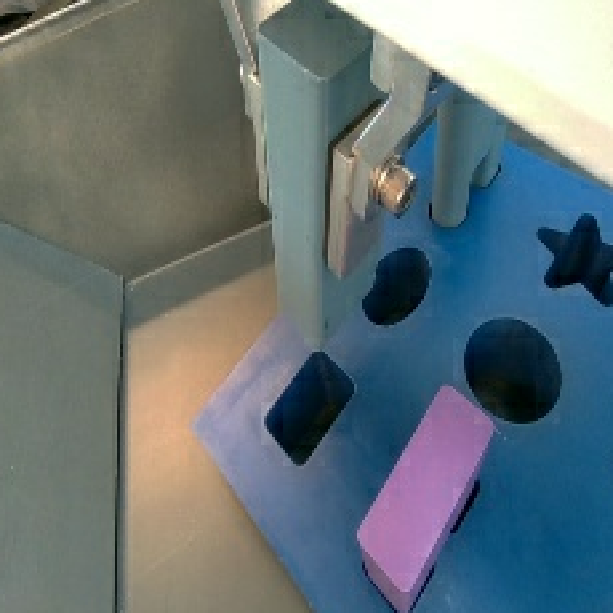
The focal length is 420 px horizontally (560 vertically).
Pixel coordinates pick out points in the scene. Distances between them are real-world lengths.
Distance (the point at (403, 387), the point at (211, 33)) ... 21.2 centimeters
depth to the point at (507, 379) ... 23.8 centimeters
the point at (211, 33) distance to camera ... 27.4 centimeters
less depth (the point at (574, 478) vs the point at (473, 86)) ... The point at (473, 86)
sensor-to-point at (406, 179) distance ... 10.8 centimeters
